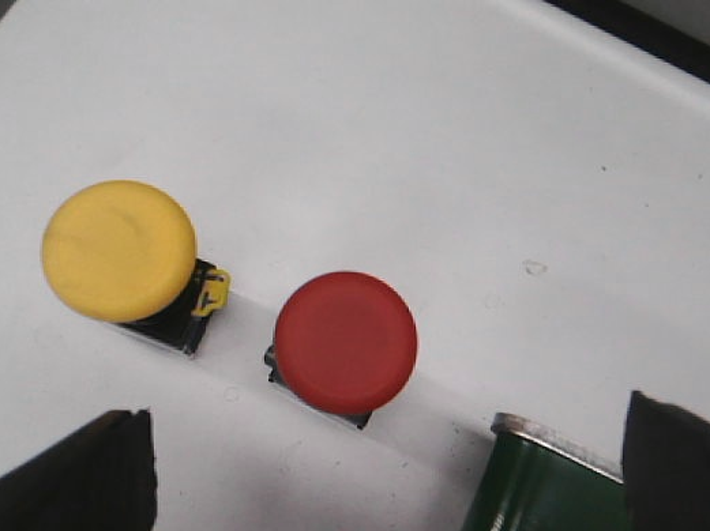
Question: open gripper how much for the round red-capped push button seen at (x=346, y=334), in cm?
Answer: The round red-capped push button seen at (x=346, y=334) is roughly 3.8 centimetres across.

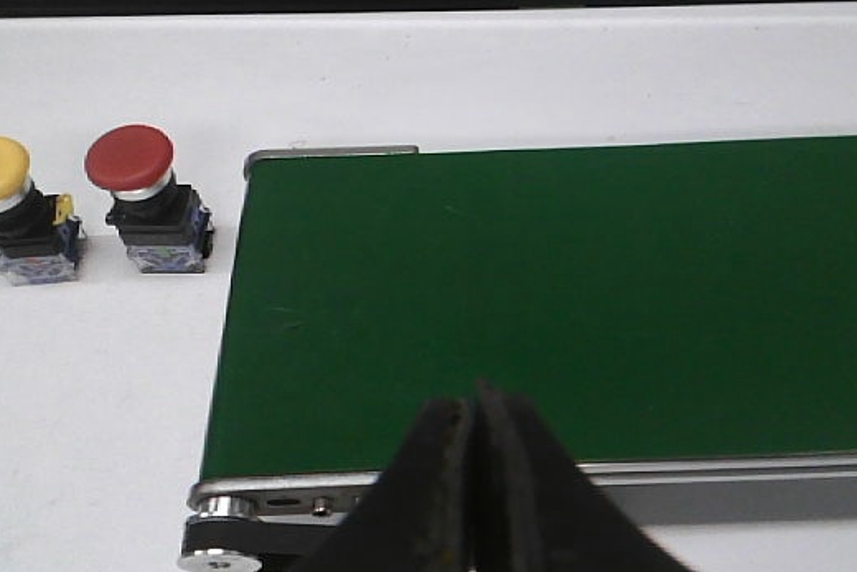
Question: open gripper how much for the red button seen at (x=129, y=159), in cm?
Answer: The red button seen at (x=129, y=159) is roughly 3.7 centimetres across.

